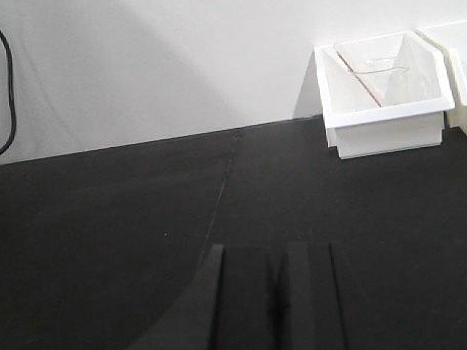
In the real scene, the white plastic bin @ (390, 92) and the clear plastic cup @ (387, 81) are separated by 1.6 in, point to point.
